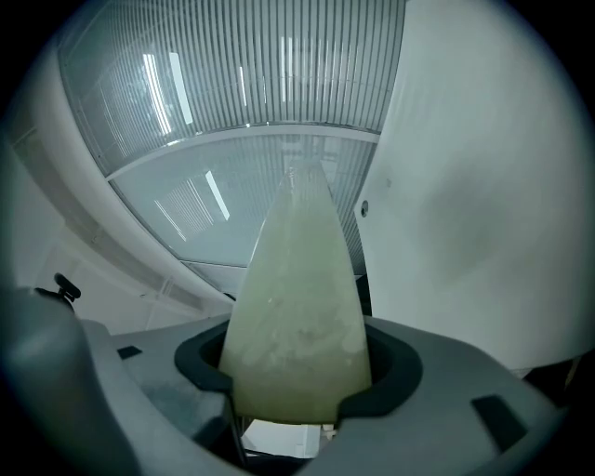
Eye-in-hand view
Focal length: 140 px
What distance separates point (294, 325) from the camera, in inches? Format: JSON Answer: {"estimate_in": 2.8}
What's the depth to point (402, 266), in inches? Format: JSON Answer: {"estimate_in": 11.0}
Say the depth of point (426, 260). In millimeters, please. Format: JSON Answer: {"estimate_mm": 208}
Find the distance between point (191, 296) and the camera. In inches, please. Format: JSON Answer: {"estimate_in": 96.9}
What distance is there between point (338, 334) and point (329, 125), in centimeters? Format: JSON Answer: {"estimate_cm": 50.8}
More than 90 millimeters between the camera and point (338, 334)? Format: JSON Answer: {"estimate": false}
